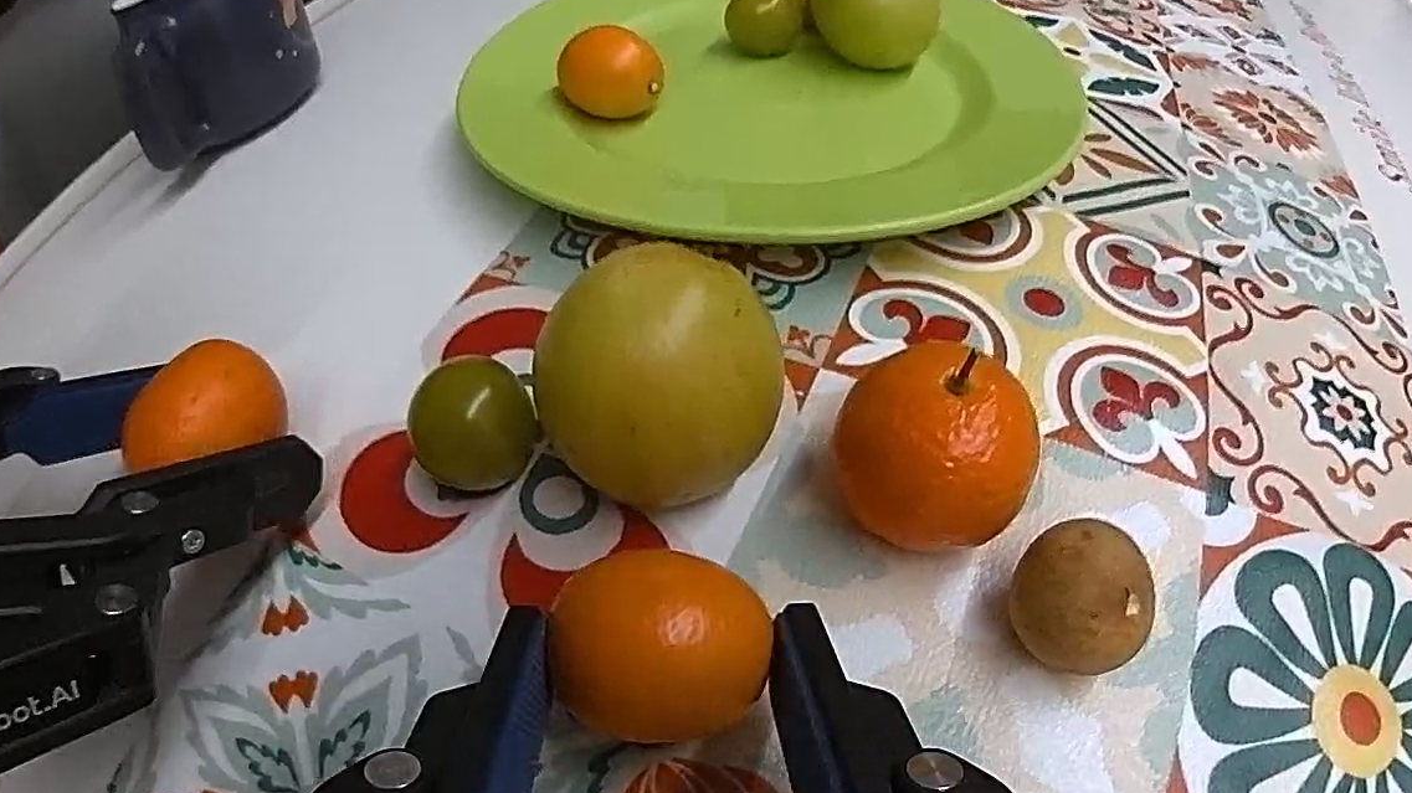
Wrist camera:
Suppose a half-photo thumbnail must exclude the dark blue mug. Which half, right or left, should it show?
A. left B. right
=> B. right
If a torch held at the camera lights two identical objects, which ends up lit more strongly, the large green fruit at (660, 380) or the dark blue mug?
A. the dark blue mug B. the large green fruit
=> B. the large green fruit
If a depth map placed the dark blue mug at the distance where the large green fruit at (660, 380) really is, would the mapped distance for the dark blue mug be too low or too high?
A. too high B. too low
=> B. too low
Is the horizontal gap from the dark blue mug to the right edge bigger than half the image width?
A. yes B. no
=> A. yes
